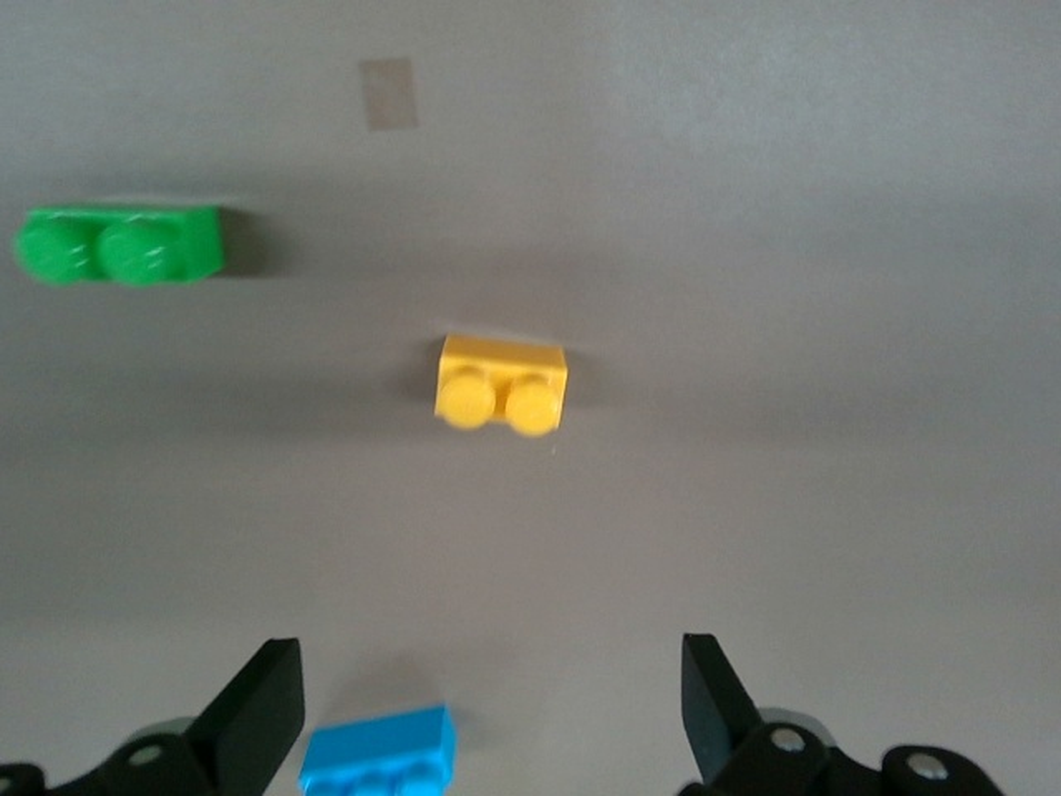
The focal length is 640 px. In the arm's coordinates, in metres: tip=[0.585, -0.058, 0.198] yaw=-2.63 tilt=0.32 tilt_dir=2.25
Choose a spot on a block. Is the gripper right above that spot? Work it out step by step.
Block: at (491, 380)
Going straight down, the gripper lands at: (494, 409)
Gap right in the picture ≈ -0.002 m
Gap up in the picture ≈ 0.009 m
Picture right, in the arm's axes = (cos(yaw), sin(yaw)) = (cos(-2.63), sin(-2.63)) = (-0.872, -0.490)
Picture up, in the arm's axes = (-sin(yaw), cos(yaw)) = (0.490, -0.872)
Move = gap right × picture right + gap up × picture up = -0.002 × (-0.872, -0.490) + 0.009 × (0.490, -0.872) = (0.006, -0.007) m
Goal = tip + move = (0.585, -0.058) + (0.006, -0.007) = (0.591, -0.065) m
Length of the move = √(0.006² + (-0.007)²) = 0.009 m
Lined up (within 0.02 m)? 0.009 < 0.02, so yes
